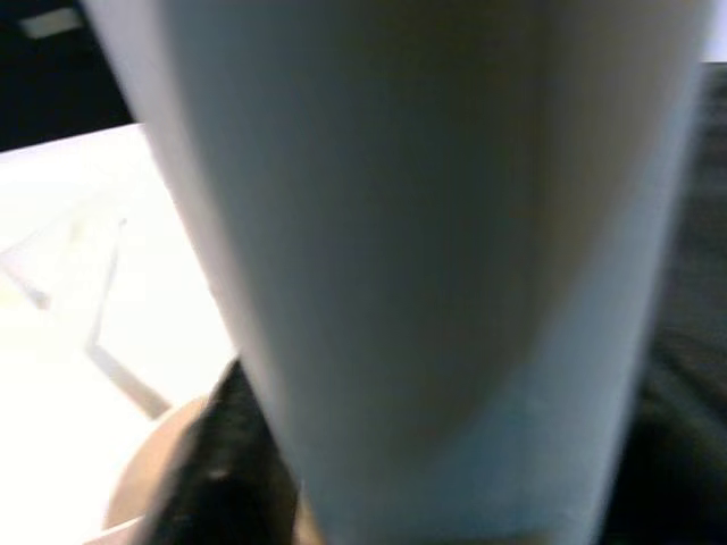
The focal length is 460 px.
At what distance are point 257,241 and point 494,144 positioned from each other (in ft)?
0.088

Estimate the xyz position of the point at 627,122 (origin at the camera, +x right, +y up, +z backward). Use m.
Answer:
(0.027, 0.015, -0.047)

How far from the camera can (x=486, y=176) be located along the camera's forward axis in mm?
44

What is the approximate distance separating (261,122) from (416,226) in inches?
0.71

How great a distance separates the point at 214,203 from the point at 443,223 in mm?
26

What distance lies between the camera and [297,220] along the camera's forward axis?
4.8cm

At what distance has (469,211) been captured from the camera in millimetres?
45

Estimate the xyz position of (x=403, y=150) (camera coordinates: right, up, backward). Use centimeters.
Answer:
(0.4, 1.1, -4.3)

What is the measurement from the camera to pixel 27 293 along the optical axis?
23.2 centimetres

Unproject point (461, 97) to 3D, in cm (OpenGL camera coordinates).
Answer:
(0.9, 1.5, -4.0)

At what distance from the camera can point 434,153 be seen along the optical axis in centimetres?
4.3

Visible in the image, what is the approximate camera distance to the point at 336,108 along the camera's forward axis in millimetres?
42

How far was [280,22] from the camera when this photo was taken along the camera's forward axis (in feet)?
0.129

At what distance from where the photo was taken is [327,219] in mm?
47

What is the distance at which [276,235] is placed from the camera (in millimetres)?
50

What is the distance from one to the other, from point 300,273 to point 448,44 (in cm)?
2.7
